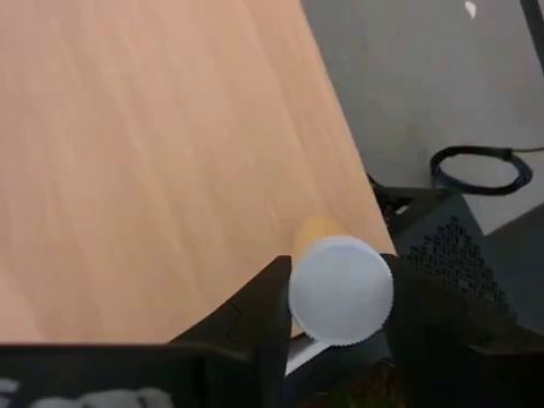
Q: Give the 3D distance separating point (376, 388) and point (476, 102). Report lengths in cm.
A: About 134.0 cm
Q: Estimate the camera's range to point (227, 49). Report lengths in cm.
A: About 15.3 cm
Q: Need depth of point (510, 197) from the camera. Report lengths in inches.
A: About 50.6 in
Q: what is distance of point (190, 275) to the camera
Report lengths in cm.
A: About 15.7 cm
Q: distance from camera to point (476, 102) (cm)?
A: About 124.7 cm
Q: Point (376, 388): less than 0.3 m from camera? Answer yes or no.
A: Yes
